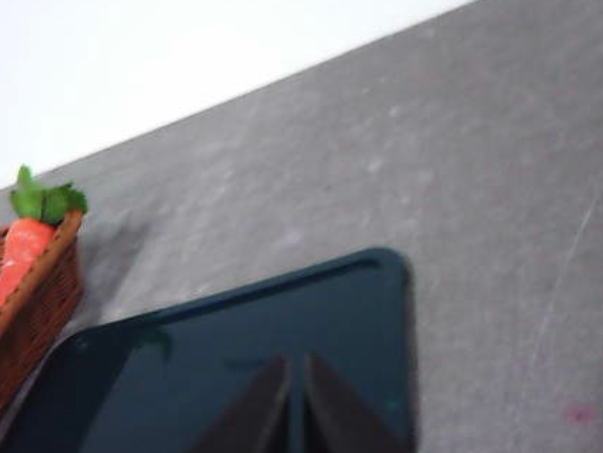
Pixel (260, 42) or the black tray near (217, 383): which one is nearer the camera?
The black tray near (217, 383) is closest.
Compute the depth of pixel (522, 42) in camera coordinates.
It's about 54.4 cm away.
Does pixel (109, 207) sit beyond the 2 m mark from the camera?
No
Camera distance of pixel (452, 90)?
53.0 cm, roughly.
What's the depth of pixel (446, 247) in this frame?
Maybe 37.7 cm.
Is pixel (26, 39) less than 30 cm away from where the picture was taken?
No
